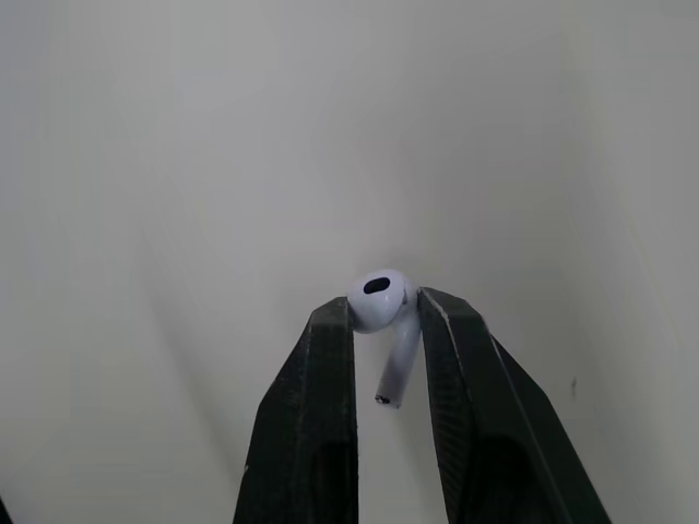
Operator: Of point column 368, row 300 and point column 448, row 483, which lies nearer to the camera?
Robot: point column 448, row 483
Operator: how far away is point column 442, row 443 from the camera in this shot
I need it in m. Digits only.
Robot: 0.075
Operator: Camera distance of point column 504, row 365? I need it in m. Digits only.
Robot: 0.069
